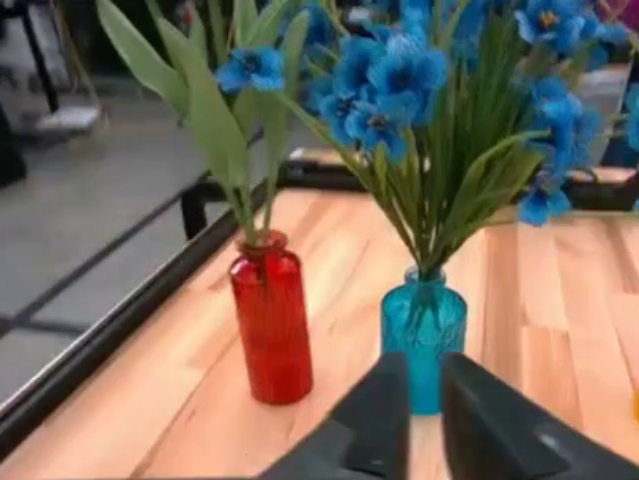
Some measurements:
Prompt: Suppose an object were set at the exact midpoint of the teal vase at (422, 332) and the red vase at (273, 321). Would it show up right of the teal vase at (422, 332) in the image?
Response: No.

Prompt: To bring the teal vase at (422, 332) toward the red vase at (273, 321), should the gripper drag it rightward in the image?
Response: No.

